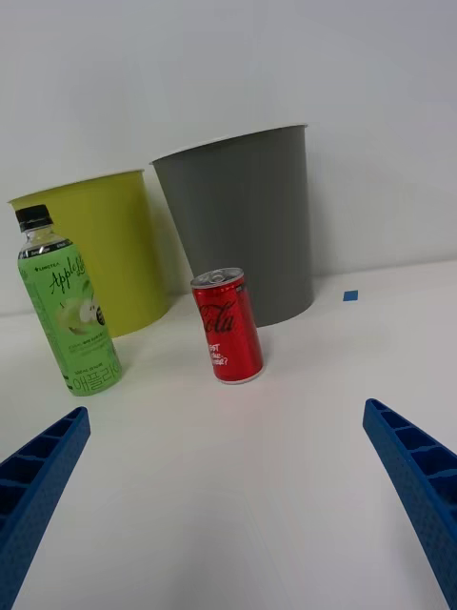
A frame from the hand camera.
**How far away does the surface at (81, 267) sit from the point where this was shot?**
394mm

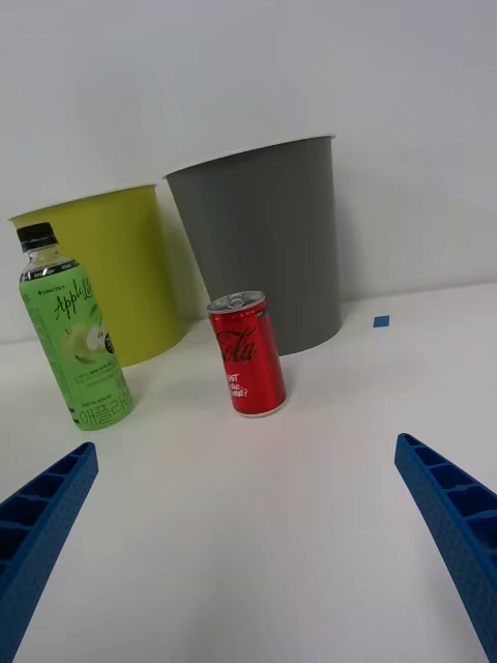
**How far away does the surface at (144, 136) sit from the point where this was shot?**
604mm

